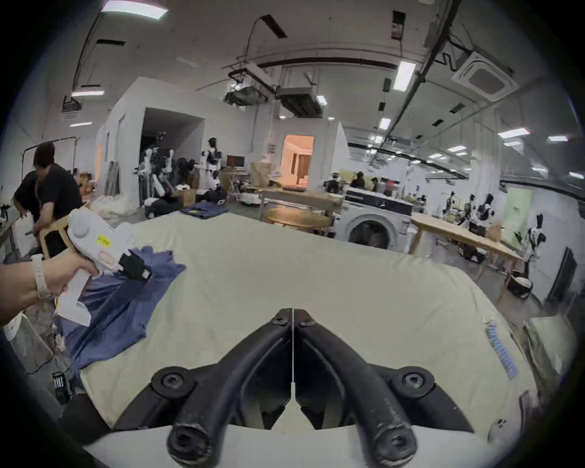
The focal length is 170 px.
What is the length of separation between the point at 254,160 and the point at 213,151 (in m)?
2.72

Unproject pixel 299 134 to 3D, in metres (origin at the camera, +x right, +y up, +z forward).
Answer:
(0.265, 3.692, 5.746)

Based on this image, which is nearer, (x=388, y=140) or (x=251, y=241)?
(x=251, y=241)

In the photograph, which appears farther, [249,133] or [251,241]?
[249,133]

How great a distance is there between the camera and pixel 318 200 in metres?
1.48

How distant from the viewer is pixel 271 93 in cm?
446.6

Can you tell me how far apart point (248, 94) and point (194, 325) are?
20.104 ft

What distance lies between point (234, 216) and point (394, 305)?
106.5 cm

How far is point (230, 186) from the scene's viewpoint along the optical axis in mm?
4396

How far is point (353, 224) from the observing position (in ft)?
4.42

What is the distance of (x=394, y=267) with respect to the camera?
708mm

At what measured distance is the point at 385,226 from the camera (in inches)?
49.32

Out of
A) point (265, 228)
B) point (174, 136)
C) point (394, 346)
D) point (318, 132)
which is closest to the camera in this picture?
point (394, 346)

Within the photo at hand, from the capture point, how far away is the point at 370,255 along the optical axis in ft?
2.71

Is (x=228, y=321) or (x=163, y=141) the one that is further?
(x=163, y=141)

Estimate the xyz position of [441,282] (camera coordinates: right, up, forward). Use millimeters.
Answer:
(699, -228, 593)

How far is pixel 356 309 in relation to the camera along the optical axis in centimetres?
44.7

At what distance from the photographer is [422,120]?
5.42 metres

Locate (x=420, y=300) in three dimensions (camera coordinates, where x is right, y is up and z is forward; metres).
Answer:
(0.460, -0.240, 0.482)

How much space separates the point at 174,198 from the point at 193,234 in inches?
95.48

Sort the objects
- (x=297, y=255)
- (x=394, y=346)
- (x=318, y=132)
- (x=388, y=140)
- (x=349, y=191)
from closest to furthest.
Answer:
1. (x=394, y=346)
2. (x=297, y=255)
3. (x=349, y=191)
4. (x=318, y=132)
5. (x=388, y=140)

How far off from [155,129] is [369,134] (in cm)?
865.7

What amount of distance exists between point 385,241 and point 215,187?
353.2cm
